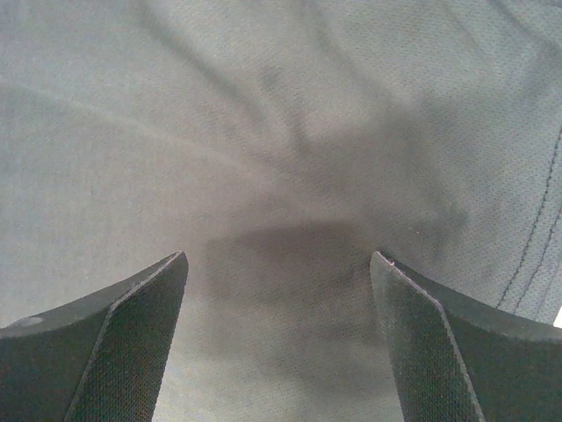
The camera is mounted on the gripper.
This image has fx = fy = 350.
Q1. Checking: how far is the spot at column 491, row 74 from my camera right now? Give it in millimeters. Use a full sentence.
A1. Along the camera's viewing axis, the spot at column 491, row 74 is 132mm out.

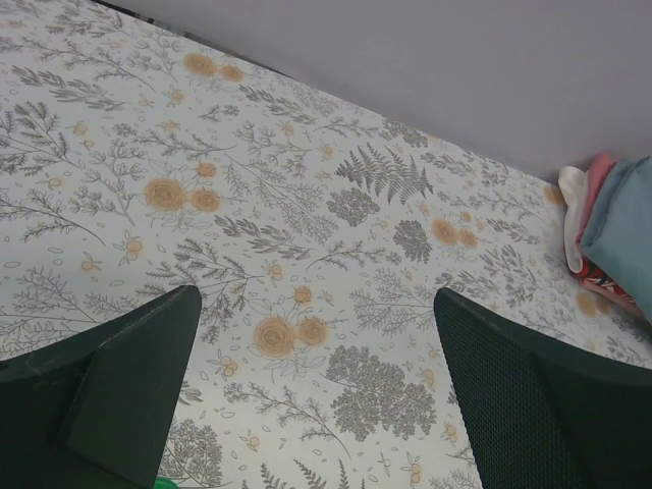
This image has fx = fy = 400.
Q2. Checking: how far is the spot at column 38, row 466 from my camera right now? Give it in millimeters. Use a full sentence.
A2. Along the camera's viewing axis, the spot at column 38, row 466 is 68mm out.

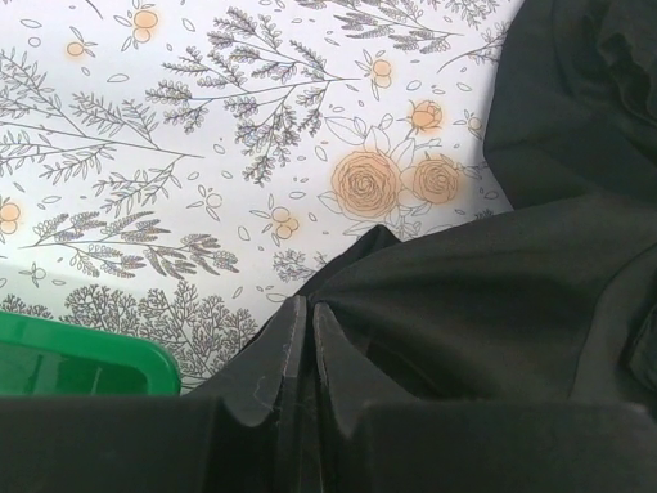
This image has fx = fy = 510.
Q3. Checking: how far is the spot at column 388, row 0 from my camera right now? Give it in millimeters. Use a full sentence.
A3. Along the camera's viewing axis, the spot at column 388, row 0 is 306mm out.

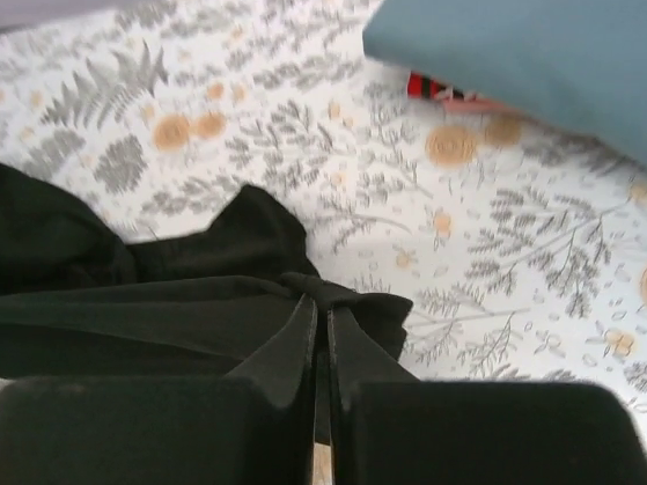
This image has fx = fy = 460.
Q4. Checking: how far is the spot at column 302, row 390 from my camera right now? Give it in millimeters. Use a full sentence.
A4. Along the camera's viewing axis, the spot at column 302, row 390 is 73mm out.

